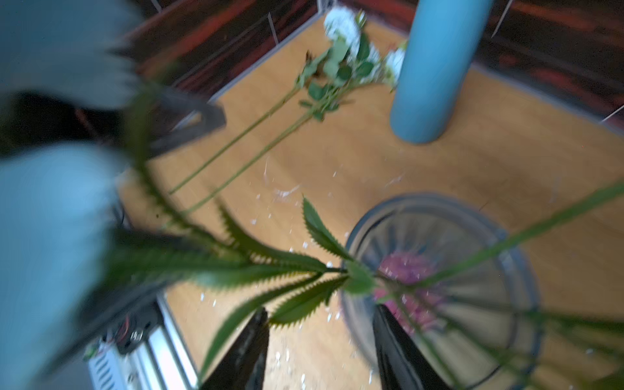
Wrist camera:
> to point at the blue vase at <449, 22> how must the gripper move in left right and up down
(in centimeters) Answer in a sentence.
Shift it 14.7 cm to the right and 13.8 cm up.
> What's the remaining forward stroke to the blue vase at <449, 22> in centimeters? Answer in a sentence.
The blue vase at <449, 22> is 23.5 cm ahead.
